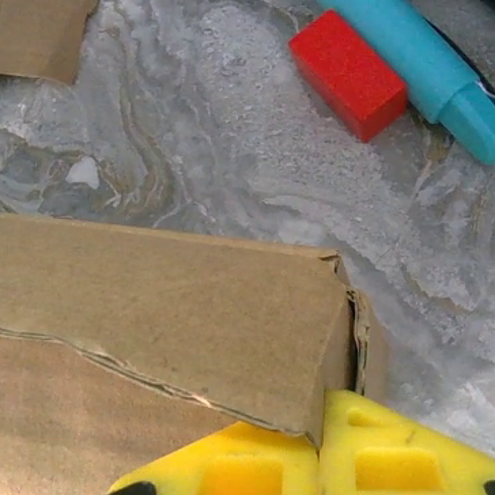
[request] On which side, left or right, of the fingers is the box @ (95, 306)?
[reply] left
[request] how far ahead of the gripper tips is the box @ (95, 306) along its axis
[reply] about 7 millimetres
